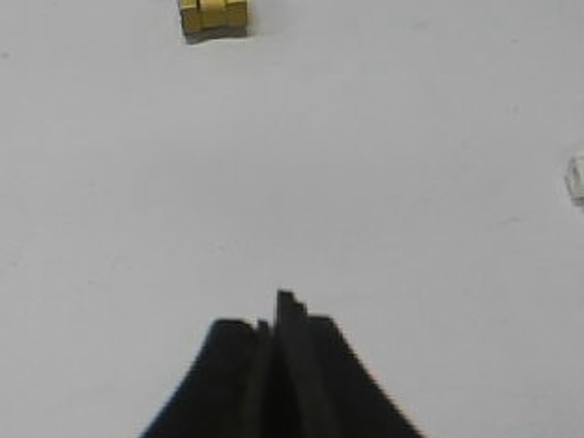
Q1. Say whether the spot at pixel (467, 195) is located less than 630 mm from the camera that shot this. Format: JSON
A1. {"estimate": true}

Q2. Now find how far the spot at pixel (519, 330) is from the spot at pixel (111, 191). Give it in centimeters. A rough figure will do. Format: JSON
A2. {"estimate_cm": 18}

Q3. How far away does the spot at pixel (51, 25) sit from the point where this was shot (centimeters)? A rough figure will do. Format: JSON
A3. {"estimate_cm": 47}

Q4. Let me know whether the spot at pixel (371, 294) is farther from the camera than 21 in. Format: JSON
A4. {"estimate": false}

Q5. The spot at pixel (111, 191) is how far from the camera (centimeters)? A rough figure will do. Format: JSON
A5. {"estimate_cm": 41}

